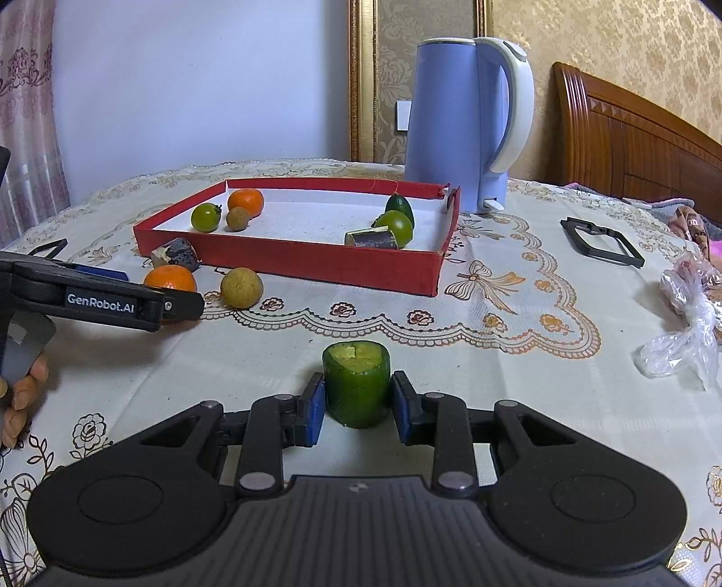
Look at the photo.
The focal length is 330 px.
the spot at pixel [373, 322] depth estimate	22.3 cm.
the spot at pixel [423, 351] ↔ the spot at pixel [310, 57] distance	101.9 cm.
spatial distance the spot at pixel [109, 243] to the spot at pixel [373, 322]	38.9 cm.
